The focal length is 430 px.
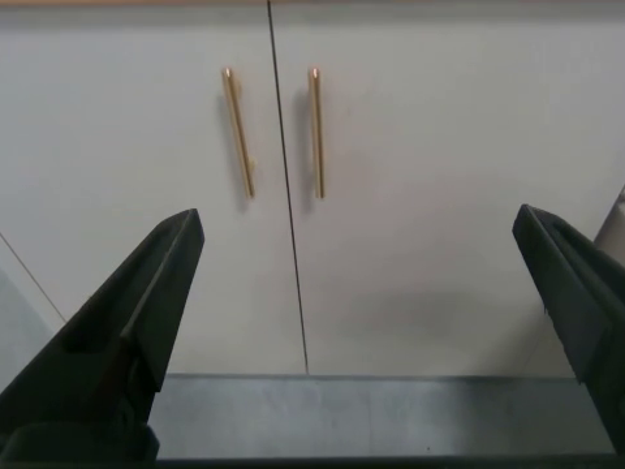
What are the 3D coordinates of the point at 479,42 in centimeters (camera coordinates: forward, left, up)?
(38.9, -15.5, 17.8)

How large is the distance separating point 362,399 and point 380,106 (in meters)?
0.67

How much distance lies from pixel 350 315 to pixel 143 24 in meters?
0.49

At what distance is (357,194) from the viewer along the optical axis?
0.52 m

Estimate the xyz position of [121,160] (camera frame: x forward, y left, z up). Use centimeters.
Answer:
(49.5, 21.8, 8.4)

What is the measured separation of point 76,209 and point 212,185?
0.18 metres

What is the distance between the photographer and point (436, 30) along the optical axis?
38.3 cm

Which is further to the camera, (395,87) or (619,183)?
(619,183)

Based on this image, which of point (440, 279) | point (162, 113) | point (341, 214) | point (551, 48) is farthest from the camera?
point (440, 279)

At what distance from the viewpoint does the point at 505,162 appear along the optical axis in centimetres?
48.2

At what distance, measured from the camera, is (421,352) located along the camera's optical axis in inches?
30.17

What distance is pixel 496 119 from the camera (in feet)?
1.46

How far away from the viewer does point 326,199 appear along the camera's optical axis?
0.53m

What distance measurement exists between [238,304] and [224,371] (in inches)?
8.87

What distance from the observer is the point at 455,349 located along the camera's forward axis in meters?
0.76

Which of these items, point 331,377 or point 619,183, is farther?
point 331,377

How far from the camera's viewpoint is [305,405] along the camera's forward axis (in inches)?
35.47

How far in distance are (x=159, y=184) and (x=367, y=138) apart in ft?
0.83

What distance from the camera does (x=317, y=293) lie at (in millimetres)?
653

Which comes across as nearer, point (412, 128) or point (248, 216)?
point (412, 128)

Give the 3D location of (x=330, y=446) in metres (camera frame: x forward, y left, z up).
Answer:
(0.846, -0.035, -0.425)

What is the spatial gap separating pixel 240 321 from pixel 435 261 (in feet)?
1.09

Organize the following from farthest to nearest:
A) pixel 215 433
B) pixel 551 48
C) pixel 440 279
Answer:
1. pixel 215 433
2. pixel 440 279
3. pixel 551 48
